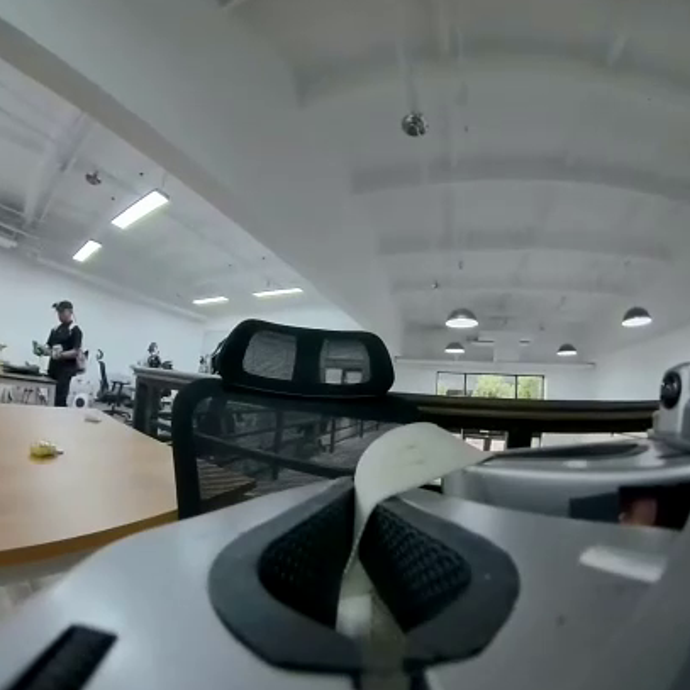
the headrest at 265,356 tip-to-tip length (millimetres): 351
